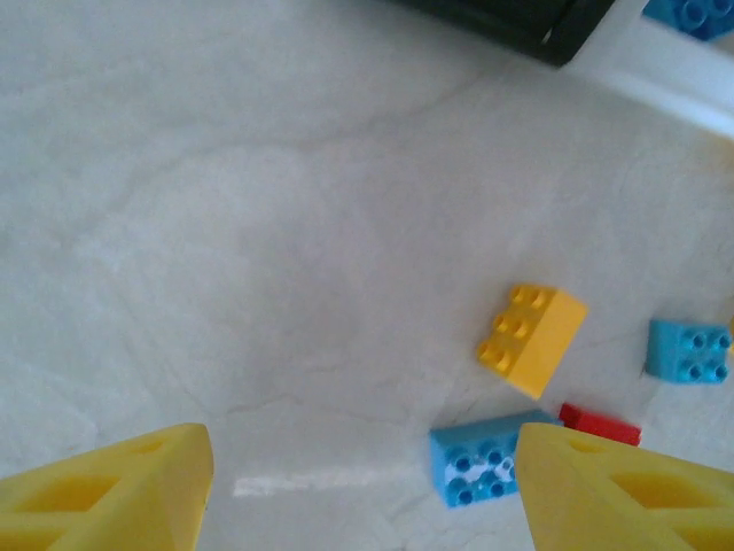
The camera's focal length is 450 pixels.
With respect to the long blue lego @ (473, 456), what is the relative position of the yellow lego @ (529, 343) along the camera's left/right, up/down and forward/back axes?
Right 0.023 meters; up 0.054 meters; back 0.010 meters.
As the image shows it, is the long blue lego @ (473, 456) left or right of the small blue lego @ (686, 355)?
Left.
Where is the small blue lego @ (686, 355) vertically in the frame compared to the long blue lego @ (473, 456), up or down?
Up.
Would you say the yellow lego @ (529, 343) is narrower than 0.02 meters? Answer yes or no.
No.
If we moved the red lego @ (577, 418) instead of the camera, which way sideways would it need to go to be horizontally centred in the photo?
Left.
